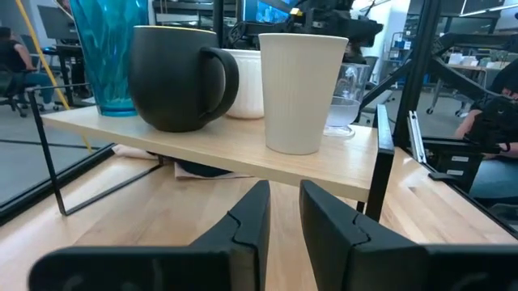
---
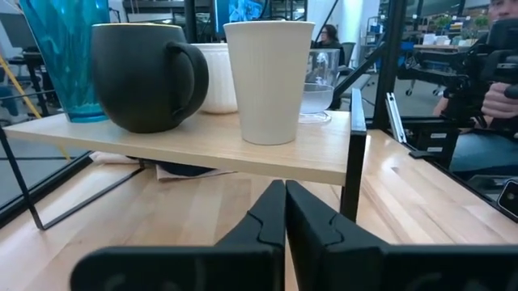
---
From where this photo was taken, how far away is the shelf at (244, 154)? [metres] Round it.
Estimated at 0.23 meters.
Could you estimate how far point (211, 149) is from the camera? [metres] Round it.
It's roughly 0.24 meters from the lens.
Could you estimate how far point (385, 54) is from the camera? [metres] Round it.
0.71 meters.
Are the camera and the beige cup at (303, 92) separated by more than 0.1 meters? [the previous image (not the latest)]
yes
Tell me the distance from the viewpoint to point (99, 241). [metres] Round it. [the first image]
Looks like 0.34 meters.
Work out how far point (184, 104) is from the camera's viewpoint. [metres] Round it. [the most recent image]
0.27 meters from the camera.
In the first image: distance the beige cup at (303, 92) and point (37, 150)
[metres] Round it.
Best guess: 3.38 meters.
